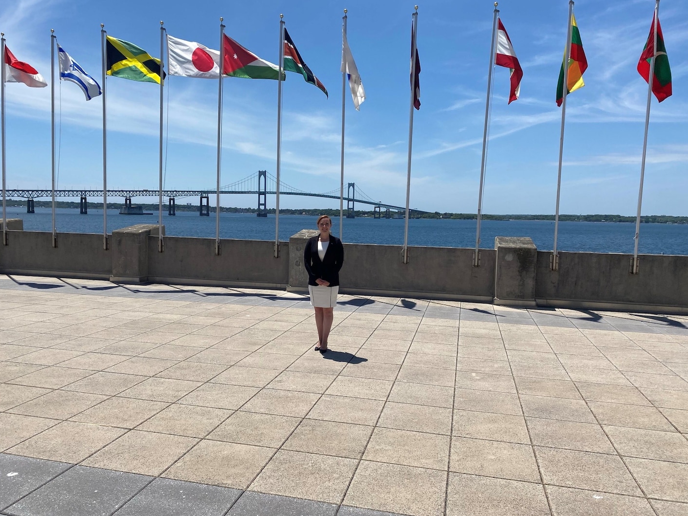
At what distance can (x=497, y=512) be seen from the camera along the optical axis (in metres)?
3.25

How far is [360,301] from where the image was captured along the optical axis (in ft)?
36.7

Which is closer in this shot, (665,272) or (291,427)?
(291,427)

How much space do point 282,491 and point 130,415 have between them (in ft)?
6.19

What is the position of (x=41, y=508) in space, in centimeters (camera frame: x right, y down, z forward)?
(-178, 148, 318)

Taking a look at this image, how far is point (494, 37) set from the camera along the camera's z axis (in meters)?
11.8

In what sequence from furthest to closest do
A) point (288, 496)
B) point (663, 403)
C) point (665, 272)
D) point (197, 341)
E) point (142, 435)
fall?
point (665, 272)
point (197, 341)
point (663, 403)
point (142, 435)
point (288, 496)

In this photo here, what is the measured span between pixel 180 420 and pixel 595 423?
3602 millimetres

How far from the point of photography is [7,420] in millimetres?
4468

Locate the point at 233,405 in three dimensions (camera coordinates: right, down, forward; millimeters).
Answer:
(-1014, 1357, 4945)

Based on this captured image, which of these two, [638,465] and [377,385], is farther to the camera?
[377,385]

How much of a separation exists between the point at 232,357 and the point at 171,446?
2.61 meters

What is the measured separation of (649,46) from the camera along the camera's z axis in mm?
10755

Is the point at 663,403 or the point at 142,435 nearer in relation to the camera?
the point at 142,435

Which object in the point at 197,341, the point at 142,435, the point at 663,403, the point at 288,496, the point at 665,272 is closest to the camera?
the point at 288,496

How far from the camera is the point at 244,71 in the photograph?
1279 centimetres

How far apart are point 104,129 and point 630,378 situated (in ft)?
43.7

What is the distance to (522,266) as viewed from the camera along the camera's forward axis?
434 inches

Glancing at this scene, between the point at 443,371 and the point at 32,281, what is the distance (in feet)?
36.0

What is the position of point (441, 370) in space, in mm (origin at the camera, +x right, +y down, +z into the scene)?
(1142, 1313, 6299)

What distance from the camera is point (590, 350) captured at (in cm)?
747

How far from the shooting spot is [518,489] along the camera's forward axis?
11.6 feet

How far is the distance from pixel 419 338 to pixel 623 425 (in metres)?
3.55
